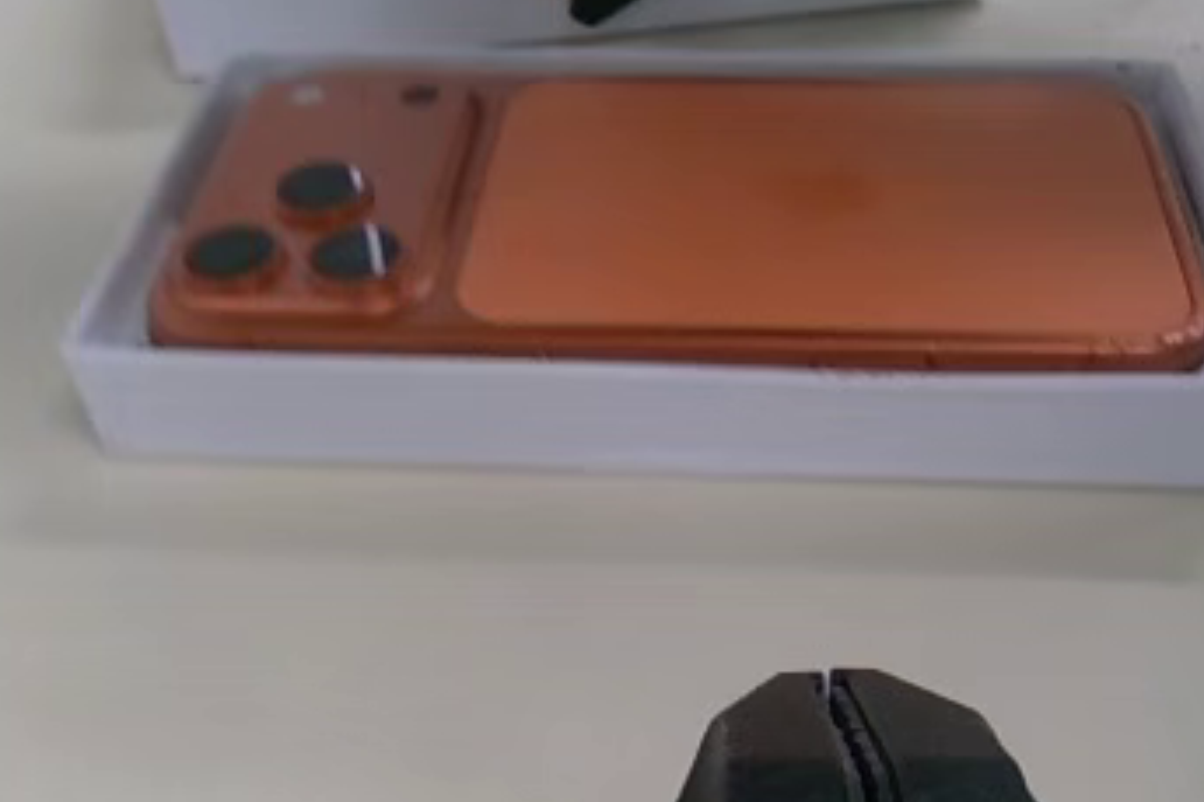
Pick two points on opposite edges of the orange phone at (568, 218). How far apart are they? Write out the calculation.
Actual size ≈ 15.5 cm
Edge pixels: (188, 215), (1192, 225)
Size in the image = √((1192 - 188)² + (225 - 215)²) = 1004 px
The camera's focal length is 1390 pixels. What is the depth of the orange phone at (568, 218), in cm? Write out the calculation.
Distance = focal length × actual size / size in the image = 1390 × 15.5 / 1004 = 21.5 cm
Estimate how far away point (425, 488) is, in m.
0.206
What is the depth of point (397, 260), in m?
0.204
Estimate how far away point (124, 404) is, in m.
0.204
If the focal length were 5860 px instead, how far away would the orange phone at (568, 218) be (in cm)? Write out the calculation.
Distance = focal length × actual size / size in the image = 5860 × 15.5 / 1004 = 90.5 cm
